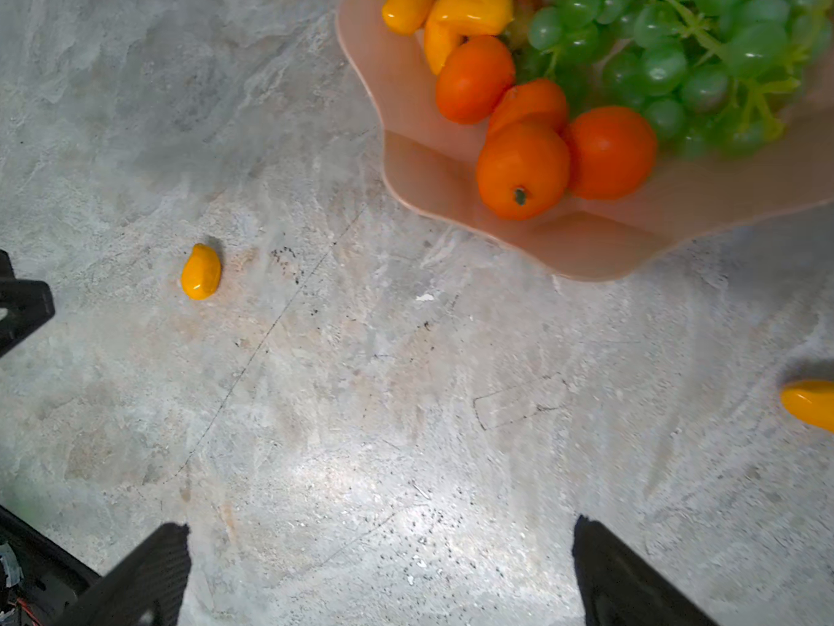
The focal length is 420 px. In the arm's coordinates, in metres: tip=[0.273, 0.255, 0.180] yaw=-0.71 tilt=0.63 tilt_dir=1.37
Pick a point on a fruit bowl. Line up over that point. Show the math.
Fruit bowl: pixel (587, 239)
Going straight down, the gripper lands at: (464, 415)
Offset right in the picture: about 0.063 m
Offset up in the picture: about 0.087 m
Picture right, in the arm's axes = (cos(yaw), sin(yaw)) = (cos(-0.71), sin(-0.71)) = (0.758, -0.652)
Picture up, in the arm's axes = (-sin(yaw), cos(yaw)) = (0.652, 0.758)
Move = offset right * picture right + offset up * picture up = 0.063 * (0.758, -0.652) + 0.087 * (0.652, 0.758) = (0.104, 0.025) m
Goal = tip + move = (0.273, 0.255) + (0.104, 0.025) = (0.377, 0.280) m
Length of the move = sqrt(0.104^2 + 0.025^2) = 0.107 m
Already lined up (within 0.02 m)? 0.107 >= 0.02, so no
